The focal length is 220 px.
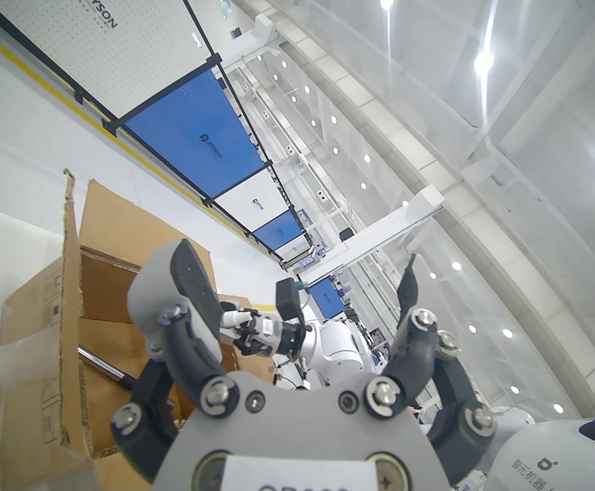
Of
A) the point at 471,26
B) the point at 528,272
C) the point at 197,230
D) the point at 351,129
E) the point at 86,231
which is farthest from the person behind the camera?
the point at 351,129

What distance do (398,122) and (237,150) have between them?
4824 mm

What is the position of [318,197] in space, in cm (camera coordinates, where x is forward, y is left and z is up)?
(760.6, -57.0, 166.3)

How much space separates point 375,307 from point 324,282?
2.20 meters

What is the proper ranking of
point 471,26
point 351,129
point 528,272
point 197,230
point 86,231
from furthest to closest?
point 351,129 → point 528,272 → point 471,26 → point 197,230 → point 86,231

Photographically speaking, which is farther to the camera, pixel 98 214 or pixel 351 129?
pixel 351 129

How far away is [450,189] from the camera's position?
5.06m

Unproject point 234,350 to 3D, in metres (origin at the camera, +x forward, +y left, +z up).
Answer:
(0.488, 0.152, -0.233)

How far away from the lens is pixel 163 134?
2.11 m

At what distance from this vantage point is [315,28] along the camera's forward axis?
6.28 meters

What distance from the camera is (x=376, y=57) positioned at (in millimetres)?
5249

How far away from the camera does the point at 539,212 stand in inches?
159.46

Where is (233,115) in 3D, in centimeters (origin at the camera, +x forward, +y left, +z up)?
(230.6, 72.8, 138.2)

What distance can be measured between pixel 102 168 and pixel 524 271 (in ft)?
22.58

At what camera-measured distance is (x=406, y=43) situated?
4482mm

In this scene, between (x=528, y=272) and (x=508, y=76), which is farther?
(x=528, y=272)

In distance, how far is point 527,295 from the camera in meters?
4.32

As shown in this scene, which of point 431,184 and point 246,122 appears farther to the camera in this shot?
point 431,184

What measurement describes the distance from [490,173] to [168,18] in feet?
19.14

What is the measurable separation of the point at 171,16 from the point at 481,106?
516.7cm

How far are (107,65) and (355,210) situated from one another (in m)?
7.01

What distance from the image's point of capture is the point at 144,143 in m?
2.08

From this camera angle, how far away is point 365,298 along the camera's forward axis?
7.45 metres
